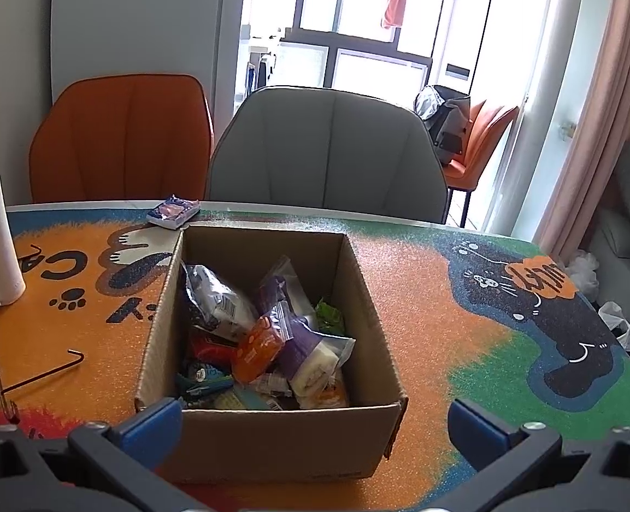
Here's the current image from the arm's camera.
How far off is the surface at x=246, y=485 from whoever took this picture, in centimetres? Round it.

Approx. 26 cm.

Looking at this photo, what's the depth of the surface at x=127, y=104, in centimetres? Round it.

Approx. 87 cm.

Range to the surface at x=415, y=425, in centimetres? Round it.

Approx. 33 cm.

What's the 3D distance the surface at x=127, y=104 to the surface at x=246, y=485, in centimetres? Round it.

Approx. 91 cm.

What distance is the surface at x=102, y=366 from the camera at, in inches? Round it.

Approx. 13 in.

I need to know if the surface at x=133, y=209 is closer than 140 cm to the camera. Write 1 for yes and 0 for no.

1

